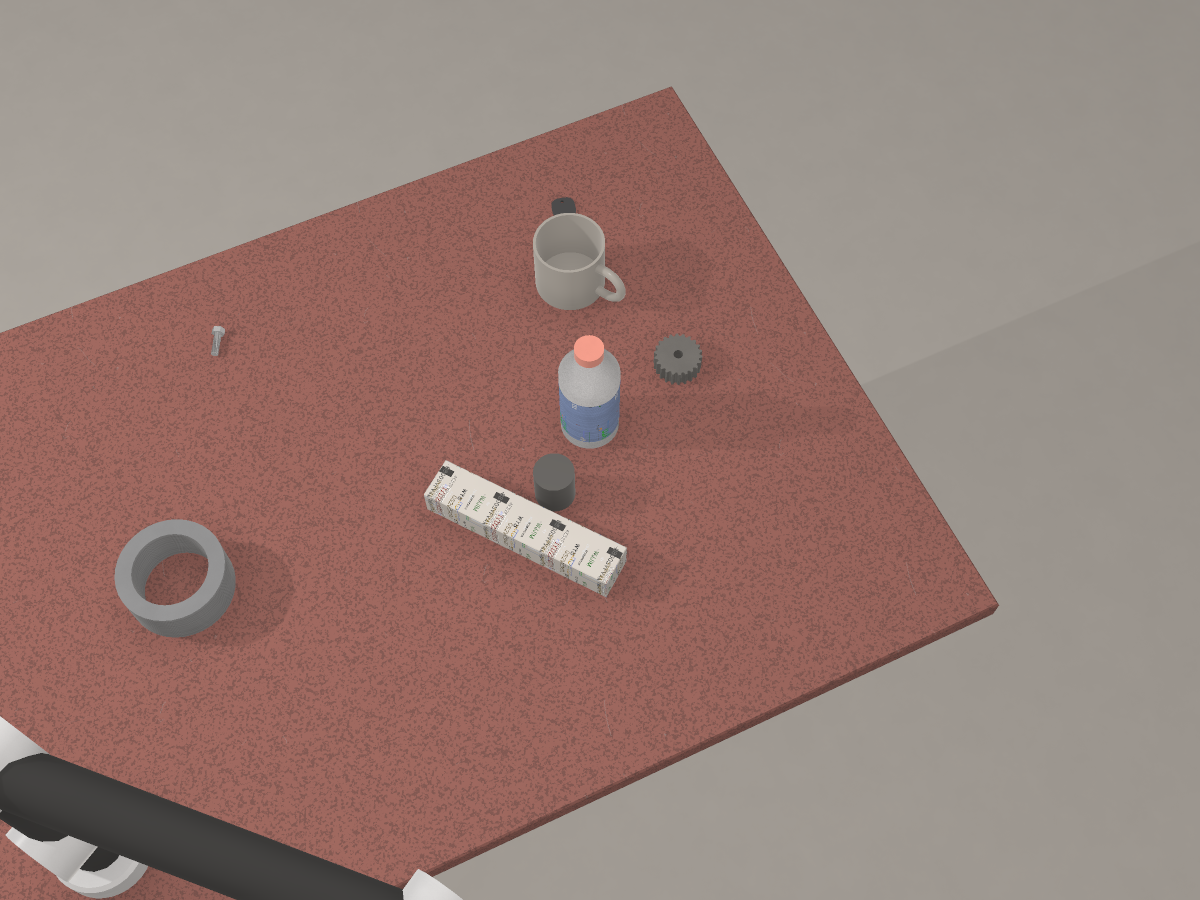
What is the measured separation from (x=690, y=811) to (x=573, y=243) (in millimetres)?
859

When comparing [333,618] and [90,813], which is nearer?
[90,813]

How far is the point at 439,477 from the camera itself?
1478 millimetres

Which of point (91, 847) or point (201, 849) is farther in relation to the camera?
point (91, 847)

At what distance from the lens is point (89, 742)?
54.75 inches

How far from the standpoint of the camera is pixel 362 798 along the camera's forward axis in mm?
1366

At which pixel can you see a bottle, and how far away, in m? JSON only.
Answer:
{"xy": [589, 394], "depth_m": 1.436}

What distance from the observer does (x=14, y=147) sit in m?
2.556

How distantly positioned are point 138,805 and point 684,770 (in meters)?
1.073

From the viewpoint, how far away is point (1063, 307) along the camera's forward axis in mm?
2406

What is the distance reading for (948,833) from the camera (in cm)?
201.2

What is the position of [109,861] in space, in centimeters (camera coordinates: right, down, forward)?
(-44.4, 37.2, 129.7)

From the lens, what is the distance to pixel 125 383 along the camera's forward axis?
5.155 ft

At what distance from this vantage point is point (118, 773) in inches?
54.22

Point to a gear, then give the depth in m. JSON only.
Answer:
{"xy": [677, 359], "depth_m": 1.560}

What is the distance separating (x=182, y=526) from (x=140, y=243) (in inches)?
46.02

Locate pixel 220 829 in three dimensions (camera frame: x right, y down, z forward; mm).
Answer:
(-295, 295, 1113)

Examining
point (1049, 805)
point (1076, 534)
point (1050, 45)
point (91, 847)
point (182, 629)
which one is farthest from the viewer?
point (1050, 45)

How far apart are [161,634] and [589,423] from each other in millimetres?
481
